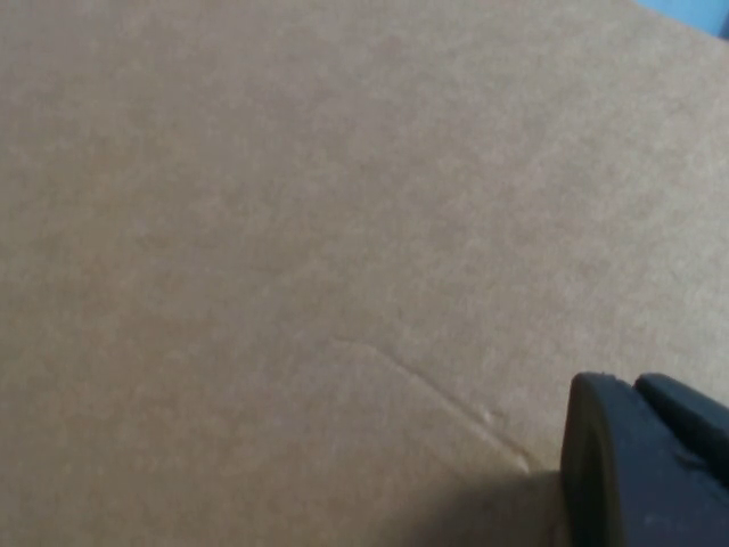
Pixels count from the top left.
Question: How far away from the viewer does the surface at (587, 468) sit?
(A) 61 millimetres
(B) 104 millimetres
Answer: (B)

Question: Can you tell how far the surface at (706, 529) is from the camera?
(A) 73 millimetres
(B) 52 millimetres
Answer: (A)

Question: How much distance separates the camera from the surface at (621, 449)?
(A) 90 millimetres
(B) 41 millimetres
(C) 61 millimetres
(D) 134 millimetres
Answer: (A)

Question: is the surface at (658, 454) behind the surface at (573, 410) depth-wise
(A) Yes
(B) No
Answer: (B)

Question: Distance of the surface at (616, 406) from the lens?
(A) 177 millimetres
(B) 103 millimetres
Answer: (B)

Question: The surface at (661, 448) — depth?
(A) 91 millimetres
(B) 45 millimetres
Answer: (A)

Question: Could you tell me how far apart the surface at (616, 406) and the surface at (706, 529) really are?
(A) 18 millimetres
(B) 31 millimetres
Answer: (B)

